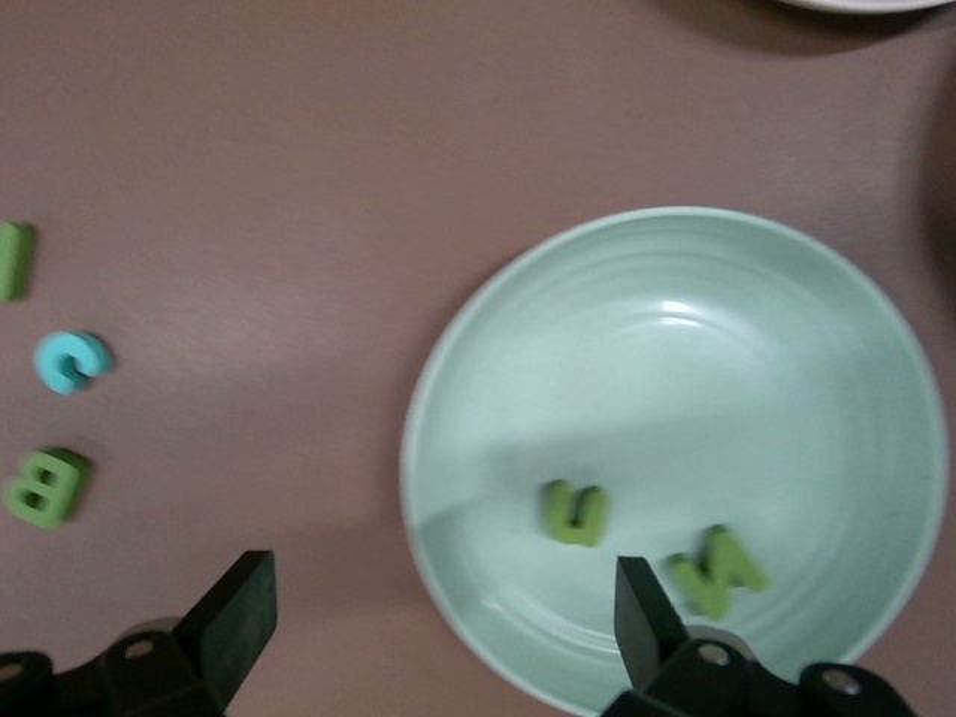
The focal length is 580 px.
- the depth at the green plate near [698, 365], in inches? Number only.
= 9.0
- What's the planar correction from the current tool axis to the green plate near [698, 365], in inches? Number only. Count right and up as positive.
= (+3.8, +2.2)
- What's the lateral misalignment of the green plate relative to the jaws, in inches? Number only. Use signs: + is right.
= +3.8
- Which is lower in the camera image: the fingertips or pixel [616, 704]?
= pixel [616, 704]
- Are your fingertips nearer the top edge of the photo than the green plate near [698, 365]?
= no
